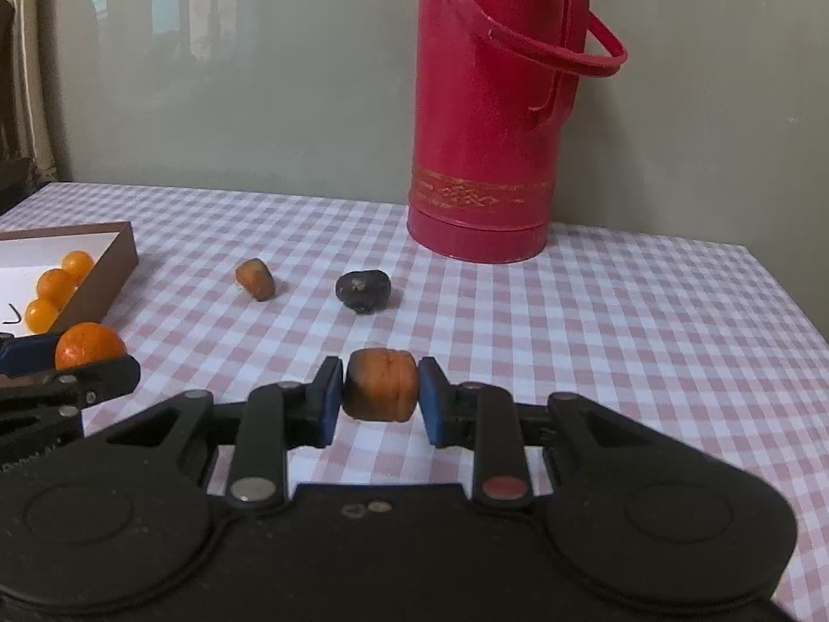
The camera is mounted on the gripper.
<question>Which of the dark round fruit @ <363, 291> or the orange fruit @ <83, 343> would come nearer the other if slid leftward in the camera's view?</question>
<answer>the dark round fruit</answer>
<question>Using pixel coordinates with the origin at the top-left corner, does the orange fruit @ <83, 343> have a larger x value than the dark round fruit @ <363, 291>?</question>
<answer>no</answer>
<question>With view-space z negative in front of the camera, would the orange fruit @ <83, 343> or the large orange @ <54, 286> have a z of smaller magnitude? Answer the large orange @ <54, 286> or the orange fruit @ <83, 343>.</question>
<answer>the orange fruit</answer>
